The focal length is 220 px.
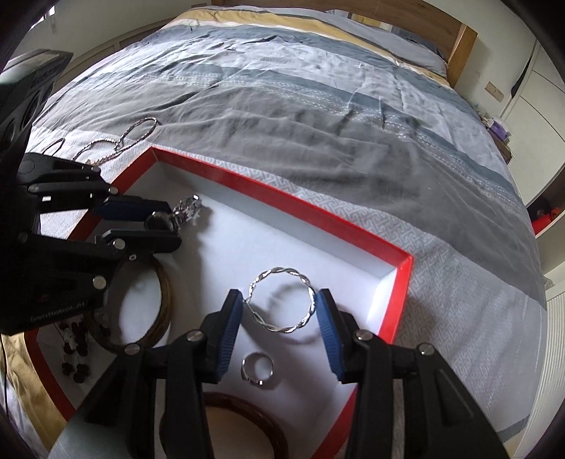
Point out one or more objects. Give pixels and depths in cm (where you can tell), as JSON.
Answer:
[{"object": "silver wristwatch", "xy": [176, 215], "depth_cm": 14.2}, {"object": "shallow red box", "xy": [317, 226], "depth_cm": 12.4}, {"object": "twisted silver bangle", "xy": [282, 300]}, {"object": "small silver ring", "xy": [257, 369]}]

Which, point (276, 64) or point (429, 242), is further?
point (276, 64)

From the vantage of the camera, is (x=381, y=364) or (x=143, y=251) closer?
(x=381, y=364)

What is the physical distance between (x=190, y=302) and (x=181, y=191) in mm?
87

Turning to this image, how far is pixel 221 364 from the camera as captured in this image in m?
0.067

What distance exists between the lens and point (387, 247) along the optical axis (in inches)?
4.25

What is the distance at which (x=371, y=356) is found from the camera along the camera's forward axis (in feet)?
0.207

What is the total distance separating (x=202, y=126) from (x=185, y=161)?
0.098 m

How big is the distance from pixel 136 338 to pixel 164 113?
26.1 cm

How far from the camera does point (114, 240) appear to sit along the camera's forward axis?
95 mm

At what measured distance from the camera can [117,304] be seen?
115 millimetres

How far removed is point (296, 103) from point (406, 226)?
0.205 metres

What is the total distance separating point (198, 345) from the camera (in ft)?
0.228

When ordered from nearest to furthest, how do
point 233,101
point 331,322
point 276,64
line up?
point 331,322, point 233,101, point 276,64

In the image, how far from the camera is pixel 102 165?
175 mm

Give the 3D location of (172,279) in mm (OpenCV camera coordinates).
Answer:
(-70, 27, 128)

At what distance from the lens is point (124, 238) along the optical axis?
10.3 cm

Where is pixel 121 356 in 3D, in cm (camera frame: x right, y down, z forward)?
(-6.0, 4.5, 5.6)
